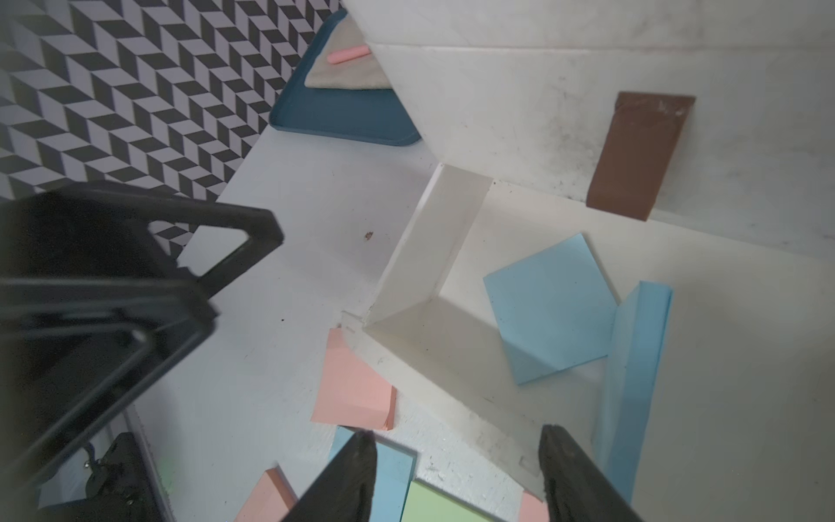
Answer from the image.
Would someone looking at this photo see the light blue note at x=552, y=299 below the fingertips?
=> No
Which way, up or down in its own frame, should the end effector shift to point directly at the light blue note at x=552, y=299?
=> Down
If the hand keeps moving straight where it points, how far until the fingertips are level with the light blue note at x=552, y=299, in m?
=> 0.12 m
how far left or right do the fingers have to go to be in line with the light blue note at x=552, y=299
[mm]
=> Right: 80 mm
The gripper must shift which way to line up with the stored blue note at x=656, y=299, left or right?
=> Right
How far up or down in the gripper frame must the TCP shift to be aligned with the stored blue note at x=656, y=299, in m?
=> Up: 0.03 m
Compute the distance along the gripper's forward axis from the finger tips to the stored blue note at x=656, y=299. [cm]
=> 4 cm
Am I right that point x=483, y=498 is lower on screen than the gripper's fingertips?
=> Yes
